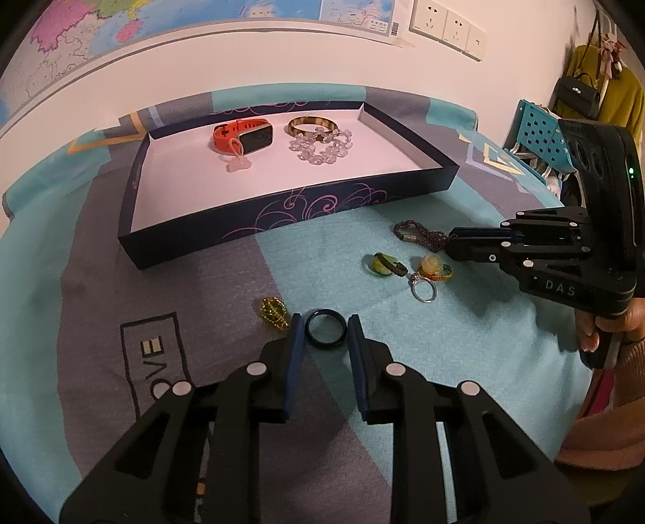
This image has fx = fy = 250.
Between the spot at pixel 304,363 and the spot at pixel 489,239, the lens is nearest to the spot at pixel 304,363.
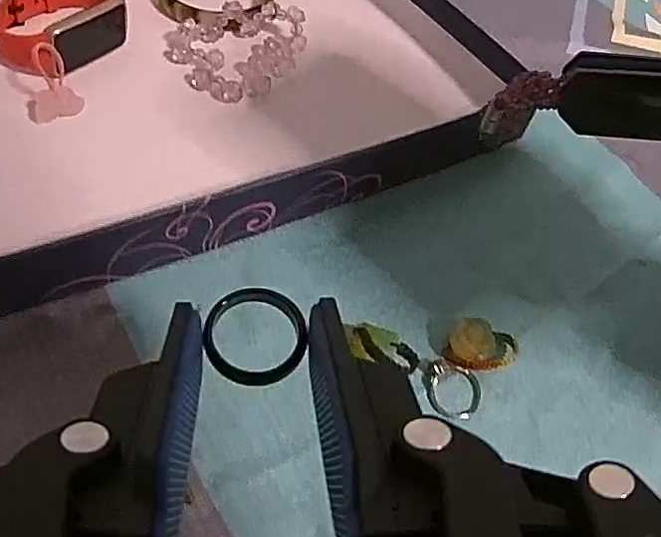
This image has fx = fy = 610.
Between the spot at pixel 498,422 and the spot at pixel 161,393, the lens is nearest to the spot at pixel 161,393.
